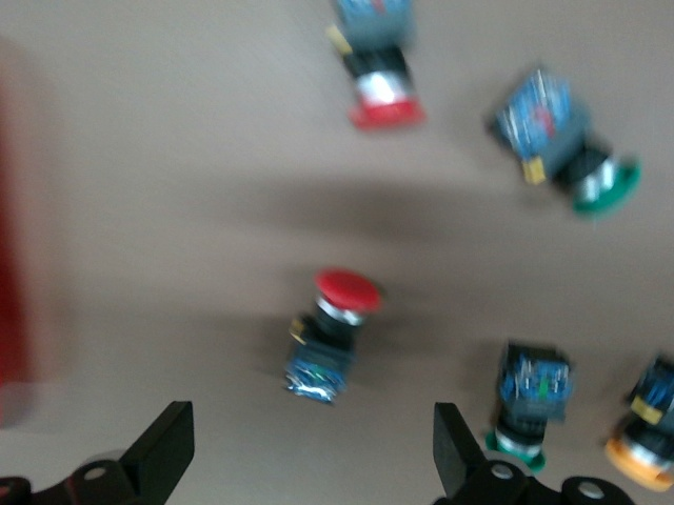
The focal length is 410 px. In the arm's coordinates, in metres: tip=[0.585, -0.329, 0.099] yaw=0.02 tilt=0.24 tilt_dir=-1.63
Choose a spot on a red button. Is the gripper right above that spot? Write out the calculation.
Red button: pixel (348, 289)
Where the gripper would land: (325, 320)
Offset right in the image ≈ 0.013 m
Offset up in the image ≈ 0.015 m
Image right, in the arm's axes = (cos(yaw), sin(yaw)) = (cos(0.02), sin(0.02)) = (1.000, 0.020)
Image up, in the arm's axes = (-sin(yaw), cos(yaw)) = (-0.020, 1.000)
Move = offset right × image right + offset up × image up = 0.013 × (1.000, 0.020) + 0.015 × (-0.020, 1.000) = (0.013, 0.015) m
New position = tip + move = (0.585, -0.329) + (0.013, 0.015) = (0.598, -0.314) m
Length of the move = √(0.013² + 0.015²) = 0.01985 m
Lined up (within 0.02 m)? 0.01985 < 0.02, so yes
